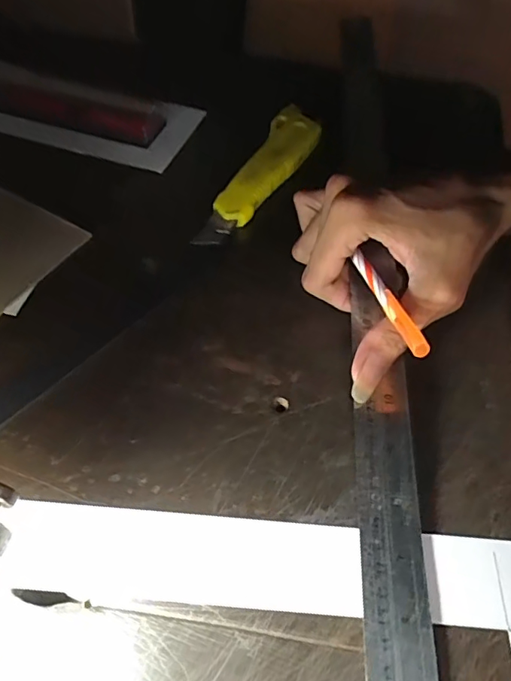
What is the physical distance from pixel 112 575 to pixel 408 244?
21.5 cm

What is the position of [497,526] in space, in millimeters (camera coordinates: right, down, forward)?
(114, 88, 241)

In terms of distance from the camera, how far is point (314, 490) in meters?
0.248

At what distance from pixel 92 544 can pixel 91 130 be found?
33.6 cm

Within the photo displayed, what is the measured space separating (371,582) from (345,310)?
0.151 meters

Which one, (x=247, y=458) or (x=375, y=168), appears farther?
(x=375, y=168)

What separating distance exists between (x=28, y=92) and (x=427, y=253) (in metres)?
0.377

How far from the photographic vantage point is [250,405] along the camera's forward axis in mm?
274

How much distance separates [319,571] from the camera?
0.226 meters

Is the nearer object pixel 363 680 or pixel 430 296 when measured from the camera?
pixel 363 680

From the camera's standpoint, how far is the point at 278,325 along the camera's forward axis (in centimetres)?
31.1

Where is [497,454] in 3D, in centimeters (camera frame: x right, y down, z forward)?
(12.5, 5.9, 26.4)

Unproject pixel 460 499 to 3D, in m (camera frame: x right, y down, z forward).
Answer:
(0.100, 0.078, 0.248)

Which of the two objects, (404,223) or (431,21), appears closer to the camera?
(404,223)

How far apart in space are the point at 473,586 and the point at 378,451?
7.1cm

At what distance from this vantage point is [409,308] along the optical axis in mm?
265

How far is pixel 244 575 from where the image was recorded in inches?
8.79

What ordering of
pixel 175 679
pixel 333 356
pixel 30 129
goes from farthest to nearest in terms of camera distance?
1. pixel 30 129
2. pixel 333 356
3. pixel 175 679

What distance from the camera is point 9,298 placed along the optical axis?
12.50 inches

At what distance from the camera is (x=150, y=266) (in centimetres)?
33.3

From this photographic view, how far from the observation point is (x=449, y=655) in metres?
0.208

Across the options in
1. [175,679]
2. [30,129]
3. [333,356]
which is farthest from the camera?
[30,129]

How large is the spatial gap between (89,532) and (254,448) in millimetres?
88
